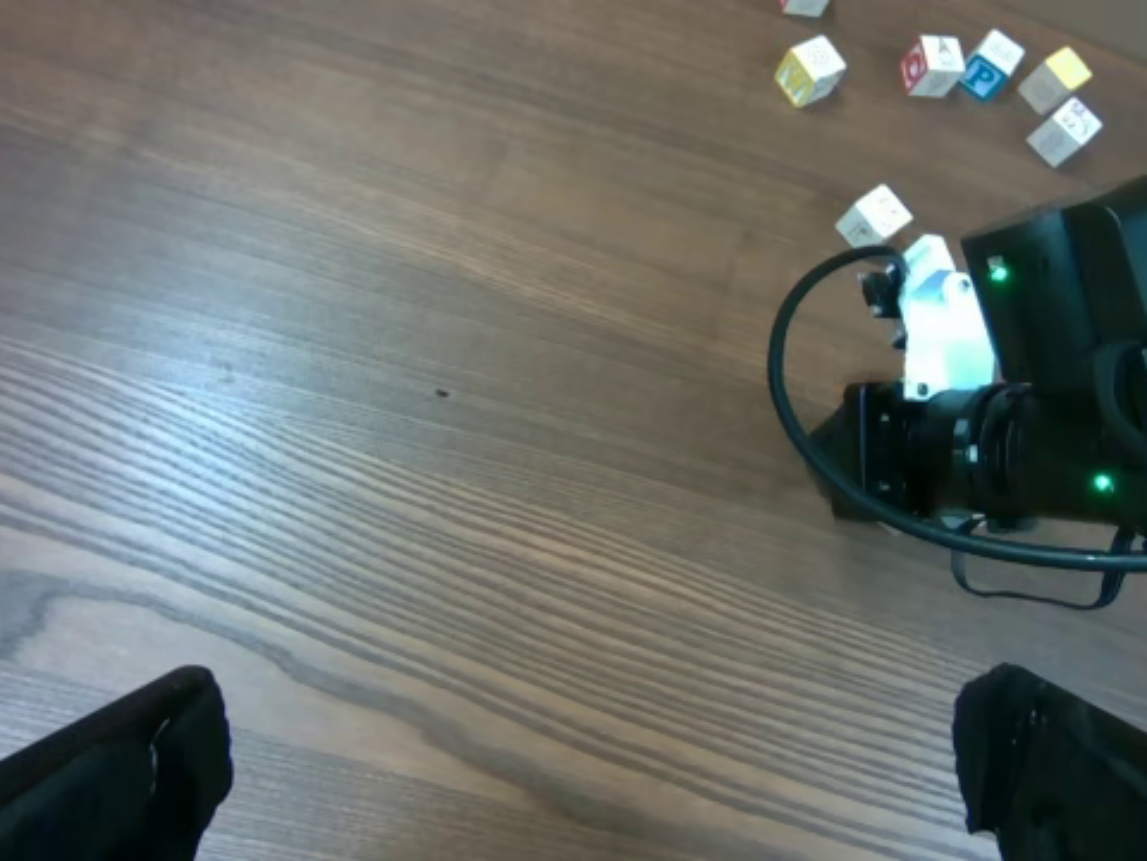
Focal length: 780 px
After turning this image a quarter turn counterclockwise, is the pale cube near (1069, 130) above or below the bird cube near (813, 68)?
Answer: above
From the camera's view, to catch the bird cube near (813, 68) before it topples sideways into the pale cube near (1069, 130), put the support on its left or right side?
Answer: right
